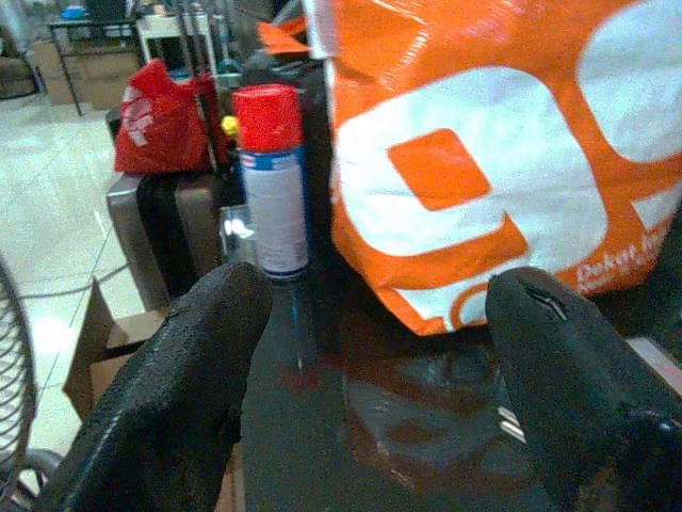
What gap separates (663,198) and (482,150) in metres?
0.169

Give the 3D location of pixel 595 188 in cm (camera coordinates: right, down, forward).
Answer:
(18.0, -5.2, 30.9)

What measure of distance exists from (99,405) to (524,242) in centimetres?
31.2

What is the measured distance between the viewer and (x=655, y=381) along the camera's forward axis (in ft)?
0.201

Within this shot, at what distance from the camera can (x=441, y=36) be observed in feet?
0.841

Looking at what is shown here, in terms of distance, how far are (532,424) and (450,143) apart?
0.232 metres

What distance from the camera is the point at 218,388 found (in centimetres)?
7.2

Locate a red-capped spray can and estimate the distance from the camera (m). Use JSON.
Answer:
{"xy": [271, 181], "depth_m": 0.384}

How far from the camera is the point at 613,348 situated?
0.067 m

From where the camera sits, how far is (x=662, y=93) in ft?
0.928

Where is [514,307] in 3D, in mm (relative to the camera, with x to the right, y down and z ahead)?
(34, 10, 87)

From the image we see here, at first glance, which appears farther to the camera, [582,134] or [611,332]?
[582,134]

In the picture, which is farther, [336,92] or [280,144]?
[280,144]

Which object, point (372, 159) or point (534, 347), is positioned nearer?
point (534, 347)

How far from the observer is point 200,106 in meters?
0.886

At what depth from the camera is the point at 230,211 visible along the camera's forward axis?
1.949 ft

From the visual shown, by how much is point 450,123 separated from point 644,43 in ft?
0.411

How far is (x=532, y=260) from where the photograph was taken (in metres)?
0.331
